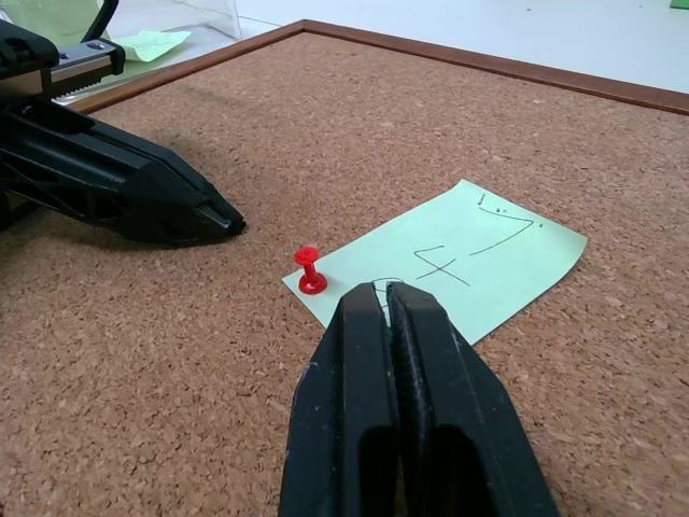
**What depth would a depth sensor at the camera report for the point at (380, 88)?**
about 22.5 centimeters

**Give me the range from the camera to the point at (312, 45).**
about 28.6 centimeters

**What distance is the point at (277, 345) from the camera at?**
about 11.0 centimeters

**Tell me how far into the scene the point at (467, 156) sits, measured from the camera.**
about 17.0 centimeters

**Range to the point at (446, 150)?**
about 17.5 centimeters

